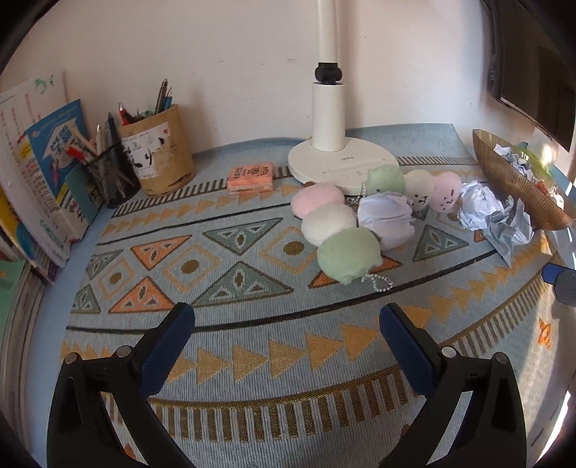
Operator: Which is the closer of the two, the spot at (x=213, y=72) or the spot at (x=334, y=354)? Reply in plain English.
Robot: Closer: the spot at (x=334, y=354)
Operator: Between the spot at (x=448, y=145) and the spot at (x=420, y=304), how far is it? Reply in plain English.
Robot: Close to 15.7 inches.
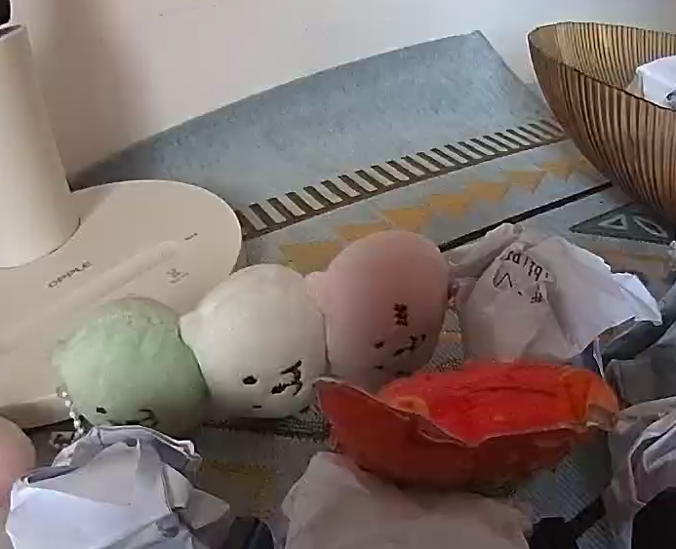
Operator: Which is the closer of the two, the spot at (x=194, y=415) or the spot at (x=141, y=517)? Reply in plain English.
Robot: Closer: the spot at (x=141, y=517)
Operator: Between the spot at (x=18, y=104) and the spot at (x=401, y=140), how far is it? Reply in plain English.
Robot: Close to 8.7 inches.
